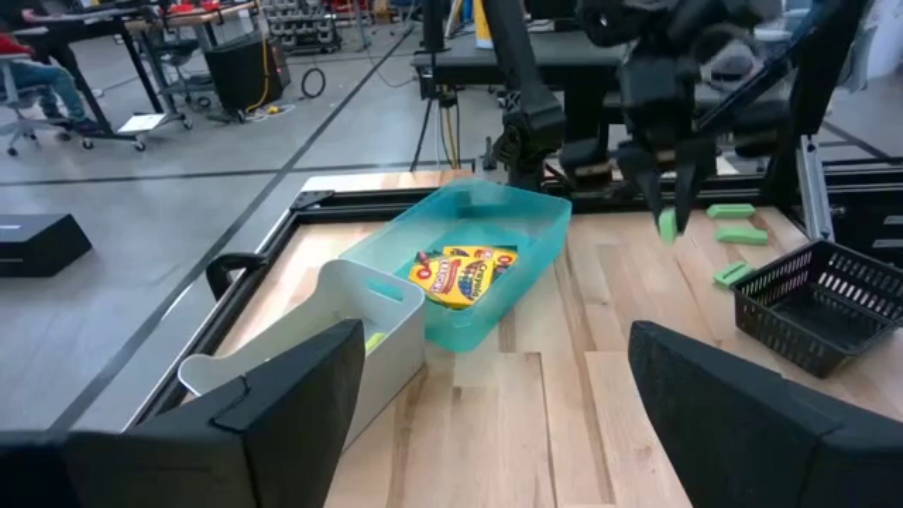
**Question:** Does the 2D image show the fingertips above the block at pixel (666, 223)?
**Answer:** no

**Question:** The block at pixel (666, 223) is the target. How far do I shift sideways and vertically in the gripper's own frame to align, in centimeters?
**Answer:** 16.8 to the right, 4.9 down

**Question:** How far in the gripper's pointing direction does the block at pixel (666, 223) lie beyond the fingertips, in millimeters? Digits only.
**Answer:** 278

